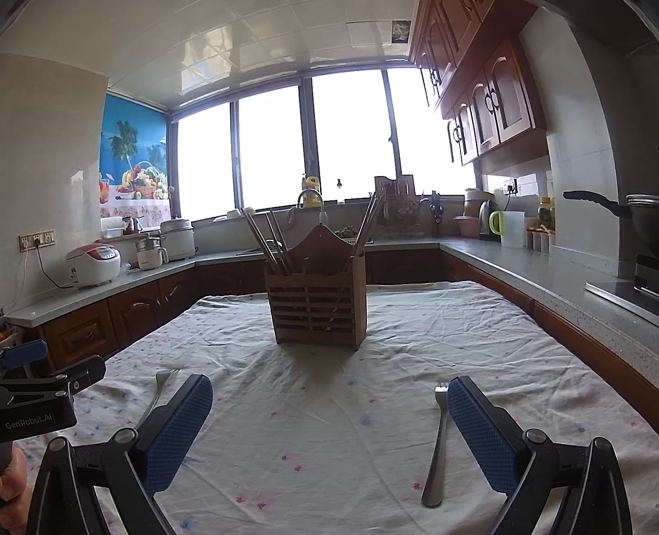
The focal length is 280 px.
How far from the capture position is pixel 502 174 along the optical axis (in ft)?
5.078

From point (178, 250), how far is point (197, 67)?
4.847 ft

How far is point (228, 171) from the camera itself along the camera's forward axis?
225.9 centimetres

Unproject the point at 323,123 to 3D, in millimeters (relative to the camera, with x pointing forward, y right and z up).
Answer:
(2093, -50, 1177)

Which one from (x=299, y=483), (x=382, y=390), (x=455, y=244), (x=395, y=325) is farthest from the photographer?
(x=455, y=244)

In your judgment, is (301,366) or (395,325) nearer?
(301,366)

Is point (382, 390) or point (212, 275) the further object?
point (212, 275)

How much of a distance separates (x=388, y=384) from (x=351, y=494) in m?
0.159

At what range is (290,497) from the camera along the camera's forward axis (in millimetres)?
155

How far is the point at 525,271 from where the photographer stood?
585 millimetres

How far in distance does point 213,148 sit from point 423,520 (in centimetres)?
269.7

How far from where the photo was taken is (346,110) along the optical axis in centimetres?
204.4

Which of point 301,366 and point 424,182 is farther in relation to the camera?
point 424,182

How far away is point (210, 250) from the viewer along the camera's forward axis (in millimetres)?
2190

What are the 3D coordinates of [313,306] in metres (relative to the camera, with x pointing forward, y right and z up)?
(0.419, -0.023, -0.058)

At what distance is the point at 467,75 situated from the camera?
1.061m

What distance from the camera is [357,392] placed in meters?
0.296

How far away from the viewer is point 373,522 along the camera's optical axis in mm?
127

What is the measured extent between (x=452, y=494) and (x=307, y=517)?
10.5 centimetres

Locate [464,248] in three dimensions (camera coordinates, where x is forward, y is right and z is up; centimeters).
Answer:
(107.7, 55.9, 8.9)

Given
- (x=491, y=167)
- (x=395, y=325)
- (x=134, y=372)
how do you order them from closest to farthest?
(x=134, y=372) < (x=395, y=325) < (x=491, y=167)

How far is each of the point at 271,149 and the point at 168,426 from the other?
2408mm

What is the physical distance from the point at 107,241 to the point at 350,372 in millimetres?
1854
